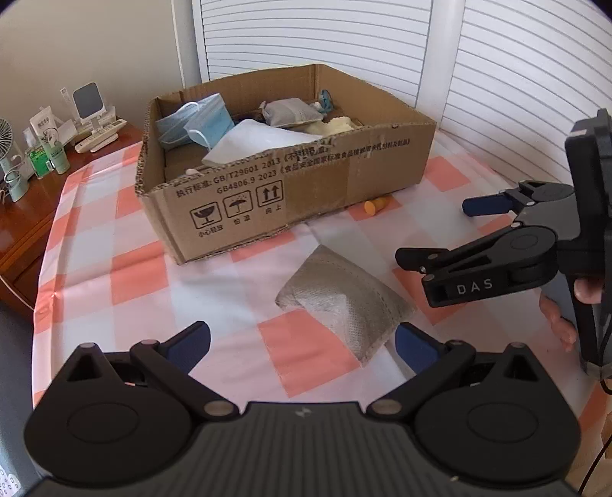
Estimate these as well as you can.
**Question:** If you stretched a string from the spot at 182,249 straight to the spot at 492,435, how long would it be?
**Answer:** About 21.2 centimeters, straight-line.

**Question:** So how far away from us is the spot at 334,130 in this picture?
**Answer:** Roughly 30.3 centimeters from the viewpoint.

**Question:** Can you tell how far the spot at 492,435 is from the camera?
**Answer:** About 4.1 centimeters from the camera.

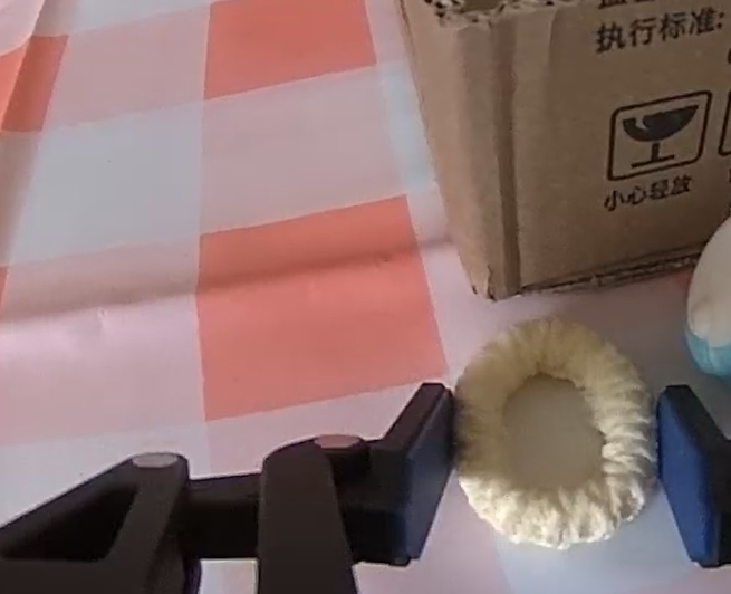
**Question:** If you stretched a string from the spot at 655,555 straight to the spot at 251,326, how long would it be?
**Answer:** About 10.2 centimeters, straight-line.

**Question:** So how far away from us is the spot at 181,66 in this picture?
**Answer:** Roughly 26.0 centimeters from the viewpoint.

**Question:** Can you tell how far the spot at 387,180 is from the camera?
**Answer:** About 21.5 centimeters from the camera.

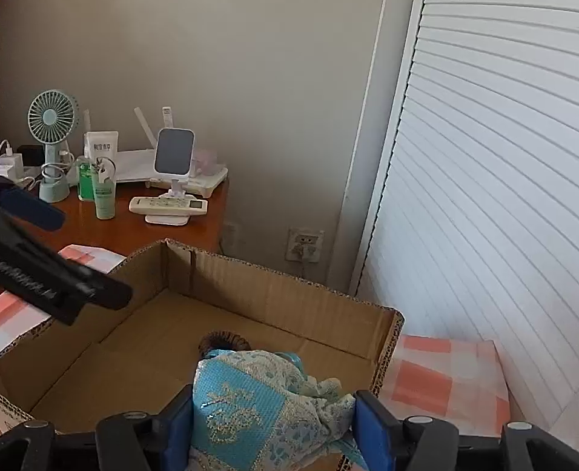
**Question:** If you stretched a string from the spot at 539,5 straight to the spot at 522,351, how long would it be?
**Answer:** About 39.3 centimeters, straight-line.

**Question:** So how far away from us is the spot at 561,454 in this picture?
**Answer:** Roughly 7.5 centimeters from the viewpoint.

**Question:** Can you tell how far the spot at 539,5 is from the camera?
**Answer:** About 41.4 centimeters from the camera.

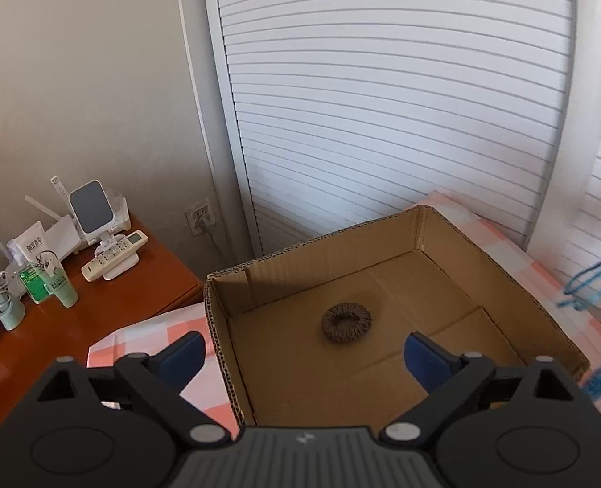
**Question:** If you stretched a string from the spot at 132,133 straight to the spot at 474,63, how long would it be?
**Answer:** About 71.4 centimeters, straight-line.

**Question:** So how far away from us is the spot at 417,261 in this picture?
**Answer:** Roughly 37.1 centimeters from the viewpoint.

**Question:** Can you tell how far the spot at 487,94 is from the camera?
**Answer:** About 35.9 centimeters from the camera.

